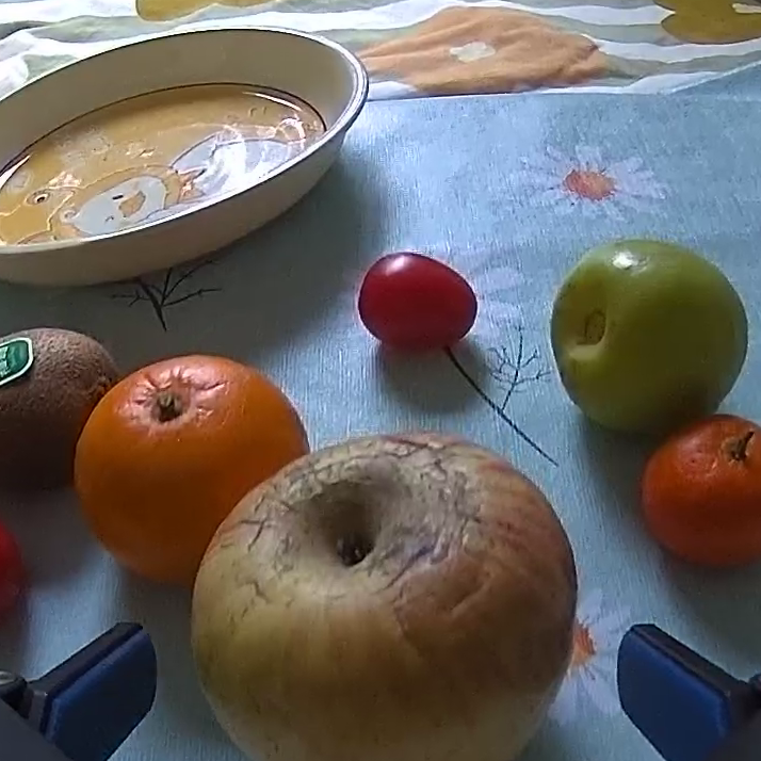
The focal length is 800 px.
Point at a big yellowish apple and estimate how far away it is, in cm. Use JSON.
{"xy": [384, 616], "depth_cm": 12.1}
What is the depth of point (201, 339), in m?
0.259
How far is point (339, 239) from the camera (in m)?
0.290
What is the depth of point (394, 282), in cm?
23.5
